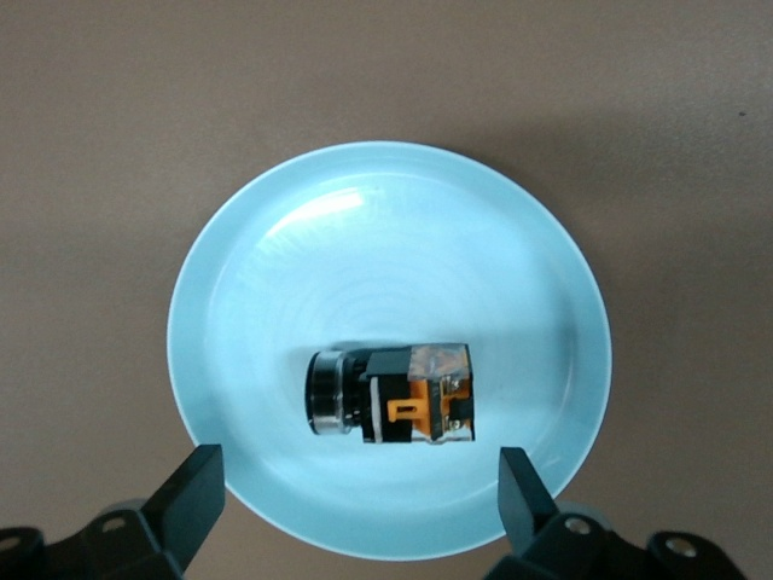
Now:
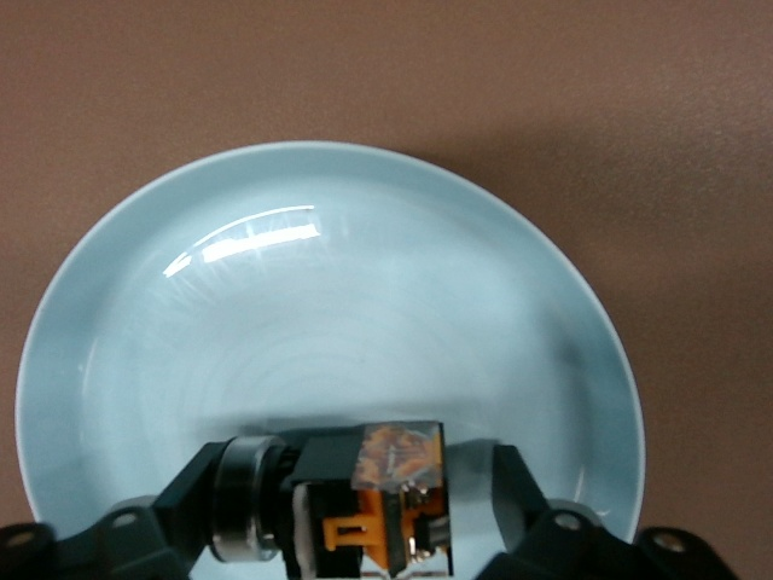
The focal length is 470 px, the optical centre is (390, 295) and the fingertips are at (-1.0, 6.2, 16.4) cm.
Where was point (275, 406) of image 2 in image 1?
[347, 331]
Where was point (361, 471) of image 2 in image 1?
[412, 370]
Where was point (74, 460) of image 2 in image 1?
[199, 368]
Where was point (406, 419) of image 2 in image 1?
[441, 342]
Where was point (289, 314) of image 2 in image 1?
[360, 264]
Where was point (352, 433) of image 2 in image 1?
[403, 349]
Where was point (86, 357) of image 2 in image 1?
[210, 294]
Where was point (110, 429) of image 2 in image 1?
[224, 346]
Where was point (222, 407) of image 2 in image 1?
[308, 331]
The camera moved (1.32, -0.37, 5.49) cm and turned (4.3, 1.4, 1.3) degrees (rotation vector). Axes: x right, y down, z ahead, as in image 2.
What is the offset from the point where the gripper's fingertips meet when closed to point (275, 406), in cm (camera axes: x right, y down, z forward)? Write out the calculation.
Same point in image 1: (347, 331)
Lens distortion: small
Corrected for the turn = (347, 331) rotated by (-4.3, -1.4, -1.3) degrees = (336, 368)
Disparity in x = 336 - 275 = 61 px
Pixels from centre = 336 - 390 = -54 px
Depth = (focal length * move right - pixels from centre * move ahead) / disparity = (470 * 1.32 - (-54) * 5.49) / 61 = (620.4 - (-296.46)) / 61 = 916.86 / 61 = 15.0 cm
Right of the camera = (x - centre x) * depth / focal length = (275 - 390) * 15.0 / 470 = -3.7 cm
Down from the camera = (y - centre y) * depth / focal length = (406 - 295) * 15.0 / 470 = 3.5 cm
Offset = (right, down, depth) - fingertips = (-3.7, 3.5, 15.0) - (-1.0, 6.2, 16.4) = (-2.7, -2.7, -1.4) cm
Between the fingers? no
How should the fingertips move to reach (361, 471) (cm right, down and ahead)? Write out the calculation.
Same point in image 1: (412, 370)
Lens distortion: small
Corrected for the turn = (412, 370) rotated by (-4.3, -1.4, -1.3) degrees = (403, 406)
Disparity in y = 406 - 471 = -65 px
Pixels from centre = 406 - 295 = 111 px
Depth = (focal length * move down - pixels from centre * move ahead) / disparity = (470 * (-0.37) - 111 * 5.49) / (-65) = (-173.9 - 609.39) / (-65) = -783.29 / (-65) = 12.1 cm
Right of the camera = (x - centre x) * depth / focal length = (361 - 390) * 12.1 / 470 = -0.7 cm
Down from the camera = (y - centre y) * depth / focal length = (471 - 295) * 12.1 / 470 = 4.5 cm
Offset = (right, down, depth) - fingertips = (-0.7, 4.5, 12.1) - (-1.0, 6.2, 16.4) = (0.3, -1.7, -4.3) cm
Between the fingers? no
